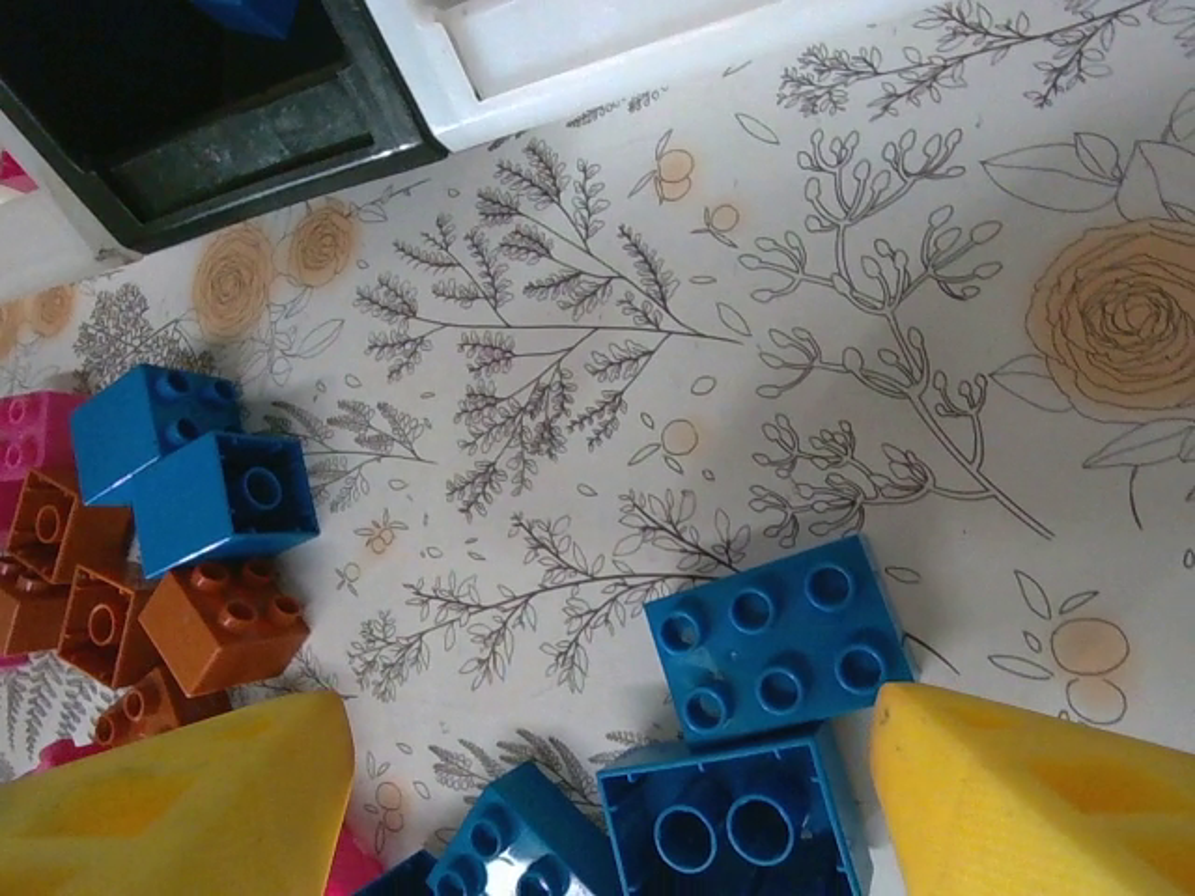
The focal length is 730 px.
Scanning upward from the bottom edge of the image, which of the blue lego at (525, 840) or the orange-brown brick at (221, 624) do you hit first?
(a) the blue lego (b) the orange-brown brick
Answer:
a
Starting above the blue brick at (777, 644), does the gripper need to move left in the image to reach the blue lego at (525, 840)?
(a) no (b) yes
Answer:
b
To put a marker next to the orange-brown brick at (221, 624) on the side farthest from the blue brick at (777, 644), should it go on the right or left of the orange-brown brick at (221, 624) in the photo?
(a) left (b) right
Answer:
a
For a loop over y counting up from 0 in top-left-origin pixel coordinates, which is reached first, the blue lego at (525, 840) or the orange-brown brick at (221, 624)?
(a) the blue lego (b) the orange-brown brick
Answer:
b
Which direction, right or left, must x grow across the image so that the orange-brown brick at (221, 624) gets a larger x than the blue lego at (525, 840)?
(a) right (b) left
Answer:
b
